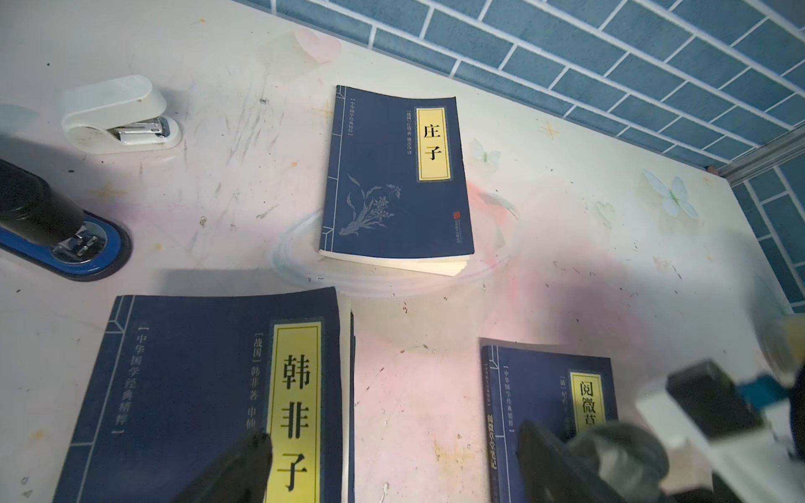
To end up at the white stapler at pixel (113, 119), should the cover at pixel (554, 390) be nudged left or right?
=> left
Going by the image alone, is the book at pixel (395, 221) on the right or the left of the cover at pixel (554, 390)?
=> left
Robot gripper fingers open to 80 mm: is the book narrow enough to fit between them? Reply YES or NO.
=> NO
